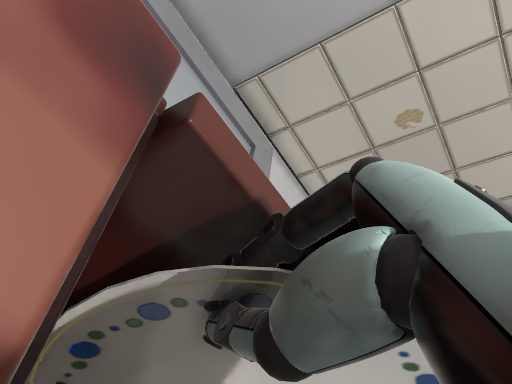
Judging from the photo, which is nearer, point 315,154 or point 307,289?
point 307,289

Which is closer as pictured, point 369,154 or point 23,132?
point 23,132

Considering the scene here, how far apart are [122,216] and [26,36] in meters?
0.11

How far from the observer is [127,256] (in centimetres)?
20.1

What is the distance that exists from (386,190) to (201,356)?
113mm

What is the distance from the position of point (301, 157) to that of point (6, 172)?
96.3 centimetres

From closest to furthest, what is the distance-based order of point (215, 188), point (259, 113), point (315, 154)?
point (215, 188) < point (259, 113) < point (315, 154)

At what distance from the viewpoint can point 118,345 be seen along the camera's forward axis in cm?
16.1

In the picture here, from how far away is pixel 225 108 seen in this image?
2.636ft

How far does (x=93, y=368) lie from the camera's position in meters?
0.17

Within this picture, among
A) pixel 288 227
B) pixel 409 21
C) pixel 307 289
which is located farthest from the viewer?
pixel 409 21

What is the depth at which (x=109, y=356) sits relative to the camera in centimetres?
16.5

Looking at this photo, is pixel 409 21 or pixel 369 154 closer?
pixel 409 21

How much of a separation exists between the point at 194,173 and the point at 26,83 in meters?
0.08

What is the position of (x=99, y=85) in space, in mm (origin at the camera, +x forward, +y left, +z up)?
(96, 38, 26)

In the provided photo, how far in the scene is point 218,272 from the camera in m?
0.13

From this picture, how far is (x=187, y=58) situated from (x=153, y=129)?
64.2 cm

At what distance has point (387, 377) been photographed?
15.9cm

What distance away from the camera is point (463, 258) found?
2.52 inches

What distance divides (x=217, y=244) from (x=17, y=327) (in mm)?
123

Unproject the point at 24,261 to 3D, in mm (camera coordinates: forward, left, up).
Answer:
(67, 40, -12)

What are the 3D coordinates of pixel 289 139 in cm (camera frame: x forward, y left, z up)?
(98.0, -8.3, 13.1)

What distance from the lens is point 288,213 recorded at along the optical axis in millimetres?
135
